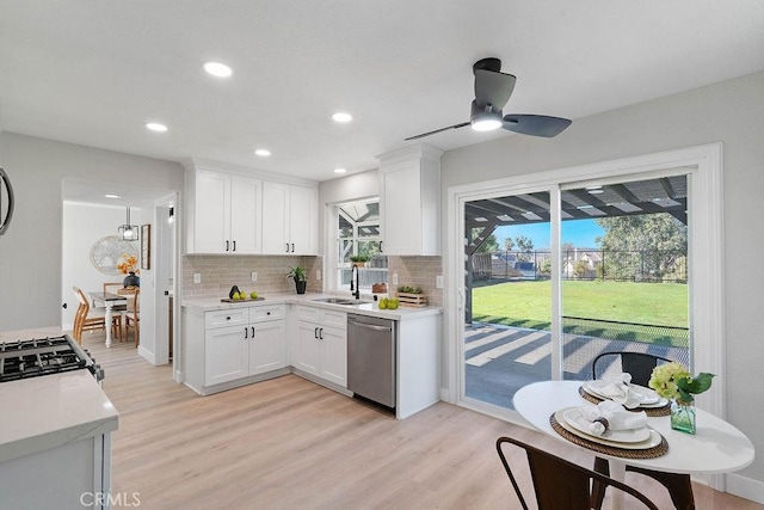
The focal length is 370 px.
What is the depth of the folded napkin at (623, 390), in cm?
186.8
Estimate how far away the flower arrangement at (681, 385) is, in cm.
154.6
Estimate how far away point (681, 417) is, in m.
1.555
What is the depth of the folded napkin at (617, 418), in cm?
152.2
